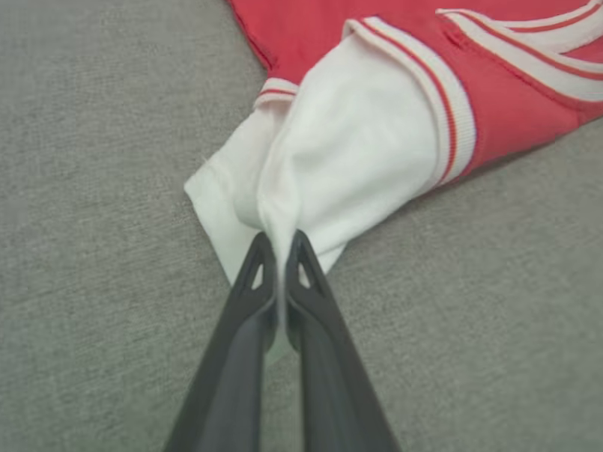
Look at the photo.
nearest to cam (the spot at (239, 25)|the spot at (98, 221)) - The spot at (98, 221)
distance between the spot at (81, 74) and the spot at (52, 449) - 154 millimeters
the spot at (179, 0) depth estimate - 201 millimeters
dist the spot at (239, 25) to the spot at (470, 161) - 141 millimeters
the spot at (81, 74) vs the spot at (52, 449) nearer - The spot at (52, 449)
